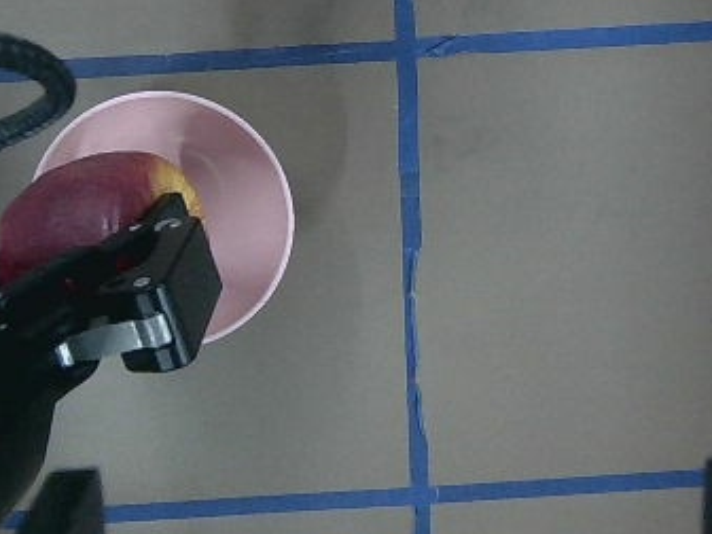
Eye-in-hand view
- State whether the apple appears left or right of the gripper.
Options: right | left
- left
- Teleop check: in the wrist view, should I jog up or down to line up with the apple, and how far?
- Up: 1.3 centimetres
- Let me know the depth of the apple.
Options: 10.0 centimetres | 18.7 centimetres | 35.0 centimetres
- 35.0 centimetres
